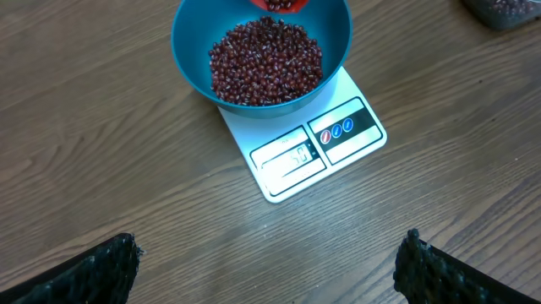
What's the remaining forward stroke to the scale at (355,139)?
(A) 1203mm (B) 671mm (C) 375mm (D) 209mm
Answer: D
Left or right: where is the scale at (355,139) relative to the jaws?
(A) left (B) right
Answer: B
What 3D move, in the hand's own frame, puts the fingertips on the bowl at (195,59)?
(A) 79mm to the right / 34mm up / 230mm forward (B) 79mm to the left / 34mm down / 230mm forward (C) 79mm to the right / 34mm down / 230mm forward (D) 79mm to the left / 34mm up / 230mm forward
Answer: D
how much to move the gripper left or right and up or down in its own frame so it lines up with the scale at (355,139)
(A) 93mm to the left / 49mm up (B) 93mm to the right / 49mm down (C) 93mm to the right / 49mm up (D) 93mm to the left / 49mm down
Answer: B
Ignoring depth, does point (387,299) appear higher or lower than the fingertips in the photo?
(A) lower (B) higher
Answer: A
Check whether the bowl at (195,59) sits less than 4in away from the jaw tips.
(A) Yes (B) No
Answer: B
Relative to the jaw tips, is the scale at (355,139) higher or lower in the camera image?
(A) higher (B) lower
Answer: A
